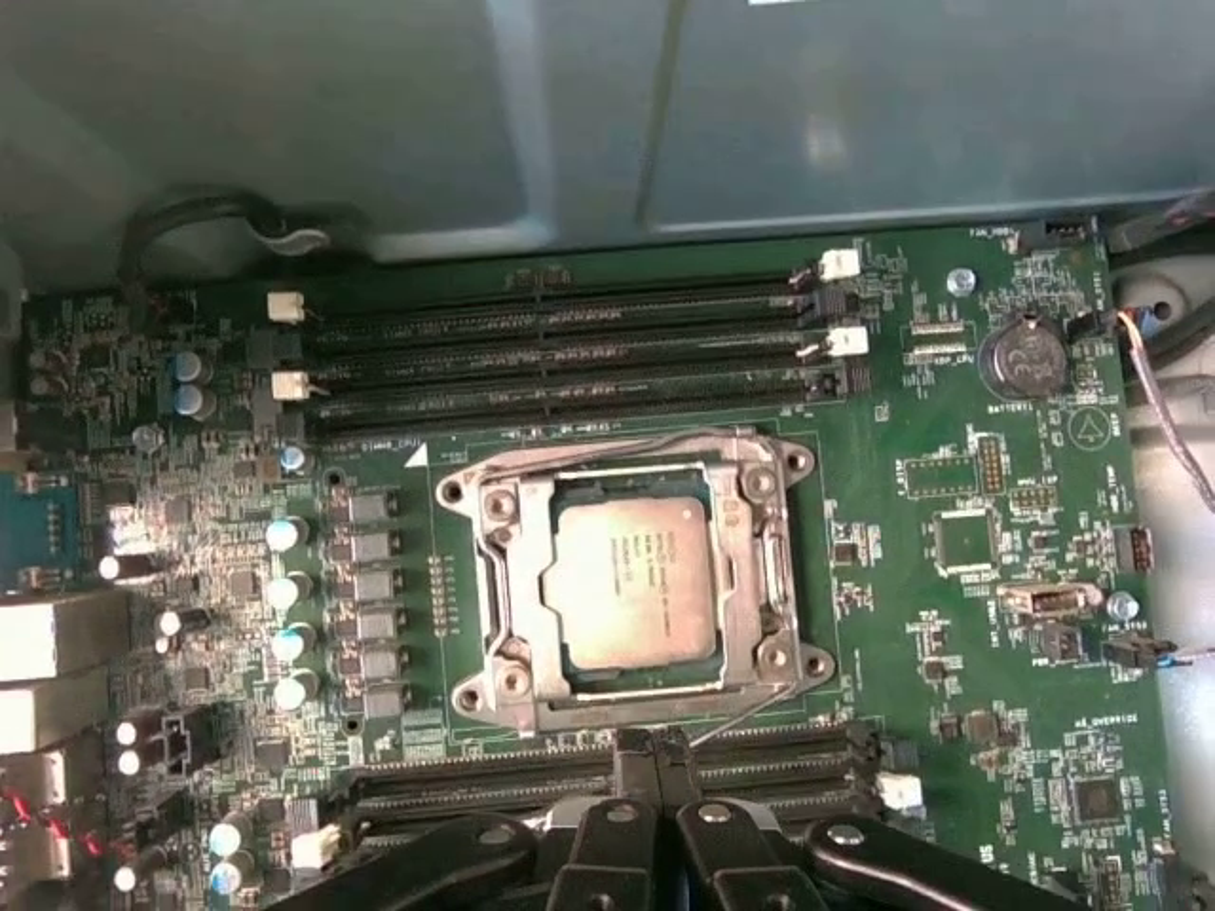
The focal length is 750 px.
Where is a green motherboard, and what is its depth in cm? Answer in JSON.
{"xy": [955, 513], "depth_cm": 20.8}
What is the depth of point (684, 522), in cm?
19.7
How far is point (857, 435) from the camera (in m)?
0.21
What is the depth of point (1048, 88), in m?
0.14
